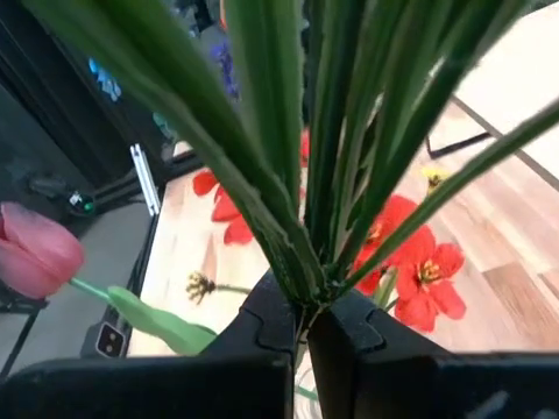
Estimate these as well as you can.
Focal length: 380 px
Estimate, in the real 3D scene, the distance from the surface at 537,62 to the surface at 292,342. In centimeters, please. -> 43.8 cm
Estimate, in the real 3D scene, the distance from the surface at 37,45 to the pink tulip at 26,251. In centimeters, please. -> 285.6 cm
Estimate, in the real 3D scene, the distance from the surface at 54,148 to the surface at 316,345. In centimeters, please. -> 286.0 cm
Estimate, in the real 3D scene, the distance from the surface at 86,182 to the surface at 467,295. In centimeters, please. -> 288.1 cm
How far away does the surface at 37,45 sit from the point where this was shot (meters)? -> 2.378 m
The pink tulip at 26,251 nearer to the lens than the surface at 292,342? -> no
